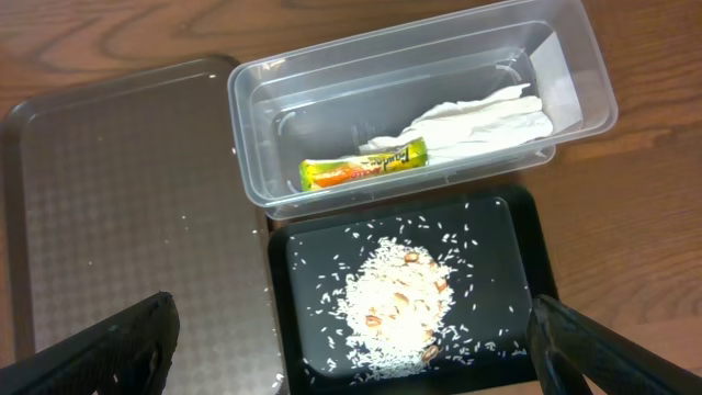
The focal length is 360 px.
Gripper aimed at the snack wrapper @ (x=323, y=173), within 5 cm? no
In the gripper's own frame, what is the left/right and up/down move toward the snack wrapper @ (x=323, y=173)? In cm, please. The sideways and vertical offset from the gripper's axis to the snack wrapper @ (x=323, y=173) is 2.8 cm left and 6.2 cm down.
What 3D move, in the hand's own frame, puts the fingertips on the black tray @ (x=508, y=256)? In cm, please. The fingertips will meet the black tray @ (x=508, y=256) after a gripper-frame move of 16.8 cm right, 14.2 cm down and 24.4 cm forward.
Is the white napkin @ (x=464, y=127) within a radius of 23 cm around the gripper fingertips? no
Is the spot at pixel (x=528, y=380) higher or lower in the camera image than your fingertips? The spot at pixel (x=528, y=380) is lower in the camera image.
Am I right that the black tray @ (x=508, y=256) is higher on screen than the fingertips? Yes.
